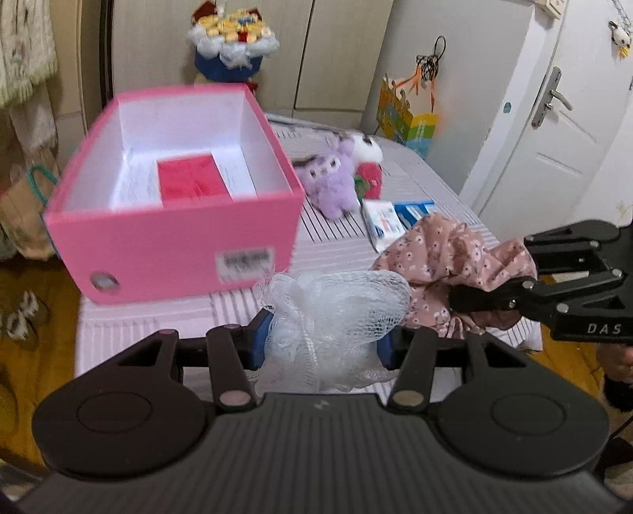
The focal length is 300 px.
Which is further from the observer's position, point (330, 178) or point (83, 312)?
point (330, 178)

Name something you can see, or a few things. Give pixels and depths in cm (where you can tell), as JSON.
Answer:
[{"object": "purple plush toy", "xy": [330, 182], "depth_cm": 38.6}, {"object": "pink box", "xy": [174, 241], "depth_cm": 19.8}, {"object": "white mesh sponge", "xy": [336, 316]}, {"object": "bed", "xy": [158, 320], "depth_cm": 23.1}]

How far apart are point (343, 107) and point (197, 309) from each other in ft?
3.920

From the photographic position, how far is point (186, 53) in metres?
0.770

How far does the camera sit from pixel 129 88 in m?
0.759

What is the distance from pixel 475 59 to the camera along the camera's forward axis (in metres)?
0.678

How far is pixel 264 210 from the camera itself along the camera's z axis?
210mm

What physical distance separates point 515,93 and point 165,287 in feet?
3.017

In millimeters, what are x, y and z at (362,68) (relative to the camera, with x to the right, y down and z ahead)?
(187, -754, 1099)

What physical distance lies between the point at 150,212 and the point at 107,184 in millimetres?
195

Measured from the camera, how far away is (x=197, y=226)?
0.197 meters

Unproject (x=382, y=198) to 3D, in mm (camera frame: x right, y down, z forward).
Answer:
(99, -72, 450)

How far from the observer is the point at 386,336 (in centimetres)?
11.5

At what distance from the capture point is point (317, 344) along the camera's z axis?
11.7 cm

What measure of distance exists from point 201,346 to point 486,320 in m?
0.160

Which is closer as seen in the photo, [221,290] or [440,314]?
[440,314]

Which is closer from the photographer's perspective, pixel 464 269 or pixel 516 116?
pixel 464 269

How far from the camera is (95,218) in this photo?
157mm
